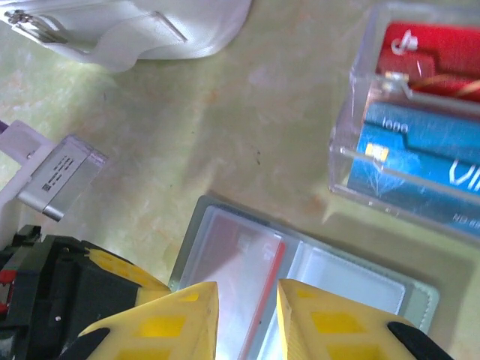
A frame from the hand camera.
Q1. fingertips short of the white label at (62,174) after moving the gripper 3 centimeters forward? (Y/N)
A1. Y

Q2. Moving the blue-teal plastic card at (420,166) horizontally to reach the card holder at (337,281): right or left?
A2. Left

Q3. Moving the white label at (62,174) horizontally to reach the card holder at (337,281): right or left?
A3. Right

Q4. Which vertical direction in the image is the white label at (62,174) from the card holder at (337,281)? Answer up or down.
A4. Up

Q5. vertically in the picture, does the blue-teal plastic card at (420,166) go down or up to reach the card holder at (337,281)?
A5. Down

